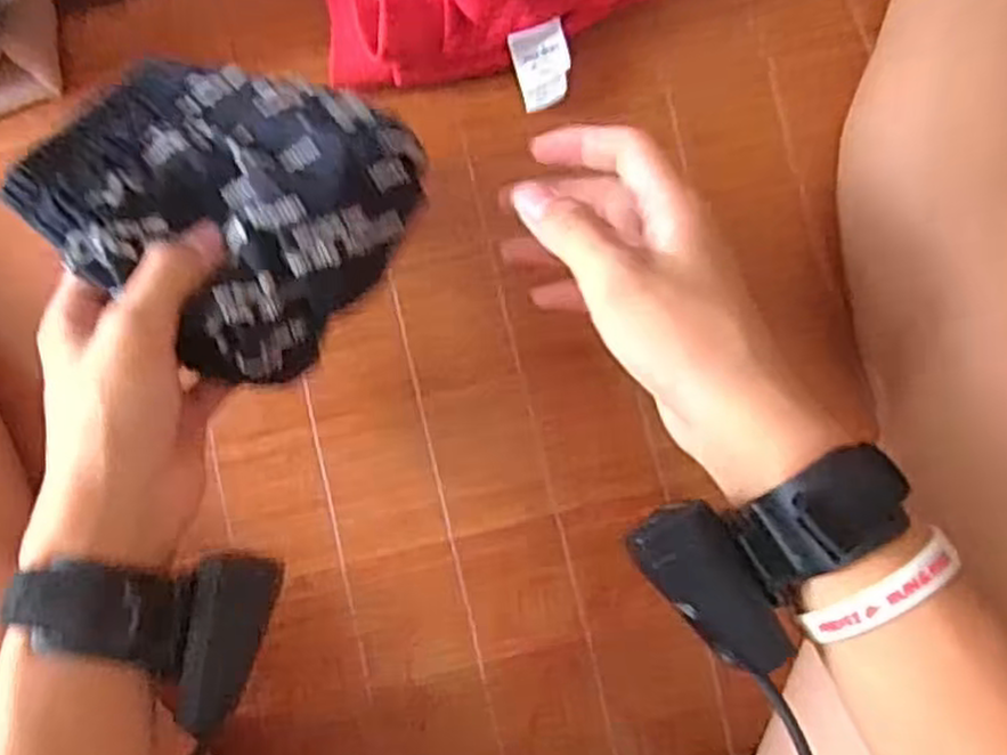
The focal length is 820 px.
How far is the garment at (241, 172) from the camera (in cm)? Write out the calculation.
Endpoints: (37, 144), (308, 370)
Actual size: about 15.0 cm
Apparent size = sqrt((308 - 37)^2 + (370 - 144)^2) = 353 px
Distance from the camera = focal length * actual size / apparent size = 820 * 15.0 / 353 = 34.8 cm
